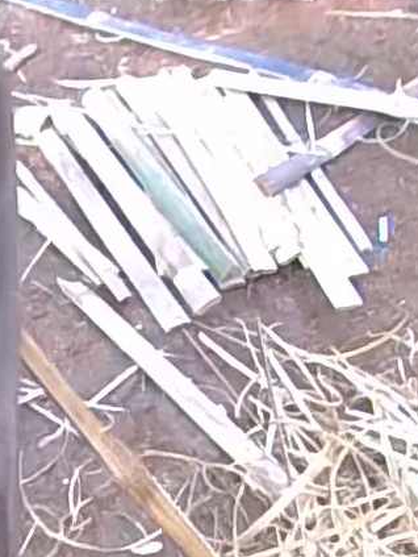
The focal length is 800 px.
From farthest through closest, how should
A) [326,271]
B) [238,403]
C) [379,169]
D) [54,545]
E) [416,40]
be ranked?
[416,40] > [379,169] > [326,271] > [238,403] > [54,545]

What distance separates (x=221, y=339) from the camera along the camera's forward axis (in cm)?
82.4

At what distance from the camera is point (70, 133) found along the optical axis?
108.1cm

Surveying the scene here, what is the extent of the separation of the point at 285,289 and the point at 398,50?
0.499m

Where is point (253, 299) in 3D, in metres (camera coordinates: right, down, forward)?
(0.048, 0.023, 0.875)

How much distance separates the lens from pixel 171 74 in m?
1.157

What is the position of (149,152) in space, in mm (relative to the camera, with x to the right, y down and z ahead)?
(-76, -159, 1025)

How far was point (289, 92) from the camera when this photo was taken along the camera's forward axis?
110.4 cm

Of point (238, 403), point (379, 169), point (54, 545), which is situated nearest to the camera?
point (54, 545)

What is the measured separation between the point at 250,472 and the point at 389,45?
76.3 cm

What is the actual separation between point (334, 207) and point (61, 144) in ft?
1.217

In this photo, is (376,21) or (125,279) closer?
(125,279)

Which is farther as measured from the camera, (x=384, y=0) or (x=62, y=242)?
(x=384, y=0)

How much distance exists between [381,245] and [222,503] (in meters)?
0.379

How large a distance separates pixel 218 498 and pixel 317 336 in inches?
9.56

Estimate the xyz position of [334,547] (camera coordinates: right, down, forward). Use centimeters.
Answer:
(9.9, 21.1, 62.5)

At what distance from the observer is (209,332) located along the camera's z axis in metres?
0.831

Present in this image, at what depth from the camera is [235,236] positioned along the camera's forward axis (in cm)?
92.1

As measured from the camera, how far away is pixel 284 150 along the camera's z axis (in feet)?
3.311

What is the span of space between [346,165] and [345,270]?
0.196 m

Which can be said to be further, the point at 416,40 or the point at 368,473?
the point at 416,40

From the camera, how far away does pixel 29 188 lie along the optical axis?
3.264 feet

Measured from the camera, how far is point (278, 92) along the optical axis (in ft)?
3.627
